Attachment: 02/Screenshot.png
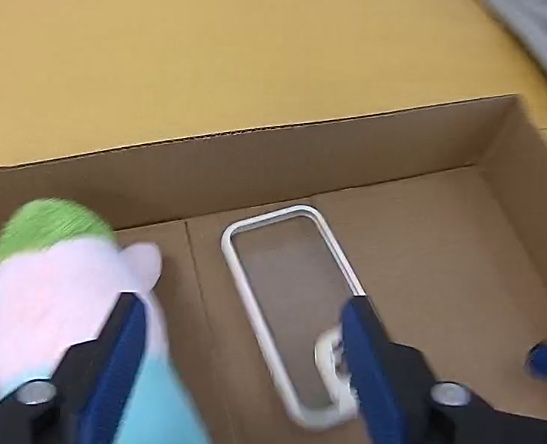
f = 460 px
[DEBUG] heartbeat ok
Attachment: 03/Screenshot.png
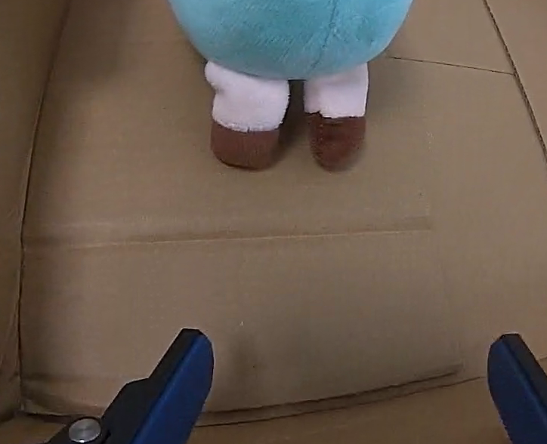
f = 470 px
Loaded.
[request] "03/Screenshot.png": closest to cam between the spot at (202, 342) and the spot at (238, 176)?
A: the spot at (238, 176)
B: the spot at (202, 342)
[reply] B
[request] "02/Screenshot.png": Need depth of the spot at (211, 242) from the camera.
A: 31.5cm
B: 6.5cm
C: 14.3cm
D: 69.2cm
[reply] A
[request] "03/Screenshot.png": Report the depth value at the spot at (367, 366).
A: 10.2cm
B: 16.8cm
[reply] B
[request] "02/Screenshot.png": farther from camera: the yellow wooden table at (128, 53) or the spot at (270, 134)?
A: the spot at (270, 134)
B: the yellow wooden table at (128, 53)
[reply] B
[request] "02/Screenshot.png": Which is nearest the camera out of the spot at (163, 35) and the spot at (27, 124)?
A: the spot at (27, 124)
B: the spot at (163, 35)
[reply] A
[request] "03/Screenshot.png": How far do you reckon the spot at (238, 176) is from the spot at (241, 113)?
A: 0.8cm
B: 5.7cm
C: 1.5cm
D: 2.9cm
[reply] D
